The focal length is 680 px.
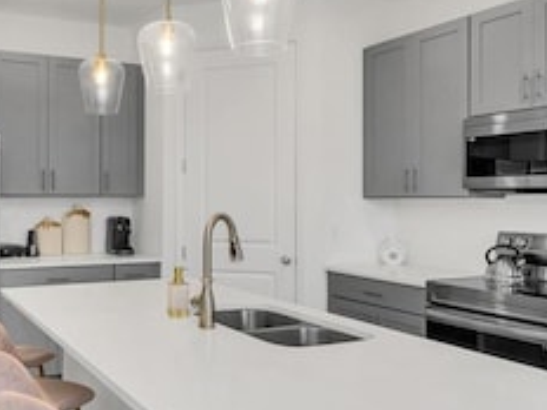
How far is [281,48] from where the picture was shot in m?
2.13

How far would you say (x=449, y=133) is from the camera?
4082 mm

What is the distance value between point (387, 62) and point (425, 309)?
1.66m

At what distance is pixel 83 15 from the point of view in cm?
494

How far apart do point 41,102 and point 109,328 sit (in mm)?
3054

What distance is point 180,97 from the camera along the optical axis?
4800 millimetres

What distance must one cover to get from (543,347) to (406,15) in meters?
2.52

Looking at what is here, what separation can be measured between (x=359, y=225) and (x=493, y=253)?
3.16 ft

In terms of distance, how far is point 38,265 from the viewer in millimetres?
4463

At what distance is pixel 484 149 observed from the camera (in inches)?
152

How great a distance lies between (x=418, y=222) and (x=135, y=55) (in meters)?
2.52

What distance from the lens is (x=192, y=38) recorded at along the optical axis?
2.57 metres

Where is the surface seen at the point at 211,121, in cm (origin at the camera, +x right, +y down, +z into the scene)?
(-45, -58, 470)

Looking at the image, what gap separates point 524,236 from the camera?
3.91 m

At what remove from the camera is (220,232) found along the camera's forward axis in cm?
462

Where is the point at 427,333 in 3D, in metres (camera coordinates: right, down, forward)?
(0.80, 0.68, 3.75)

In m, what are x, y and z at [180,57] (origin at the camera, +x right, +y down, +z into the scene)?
(-0.36, -0.55, 2.54)

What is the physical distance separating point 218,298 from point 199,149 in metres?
2.01
